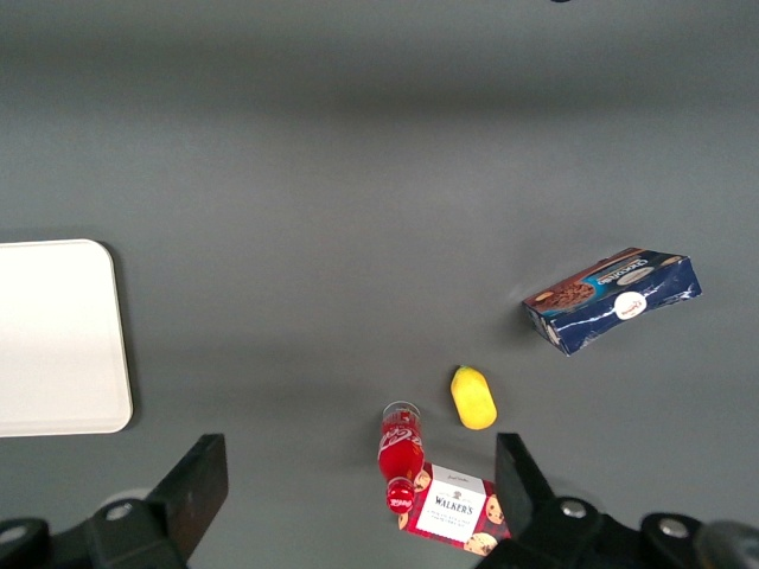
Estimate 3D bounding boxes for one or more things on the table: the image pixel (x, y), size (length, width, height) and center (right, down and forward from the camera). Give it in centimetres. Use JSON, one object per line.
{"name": "blue cookie box", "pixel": [673, 280], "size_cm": [16.0, 6.6, 13.0], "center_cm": [24.9, 0.7, 52.7]}
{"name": "red soda bottle", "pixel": [401, 458], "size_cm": [4.7, 4.6, 18.1], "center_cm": [2.6, 18.7, 53.1]}

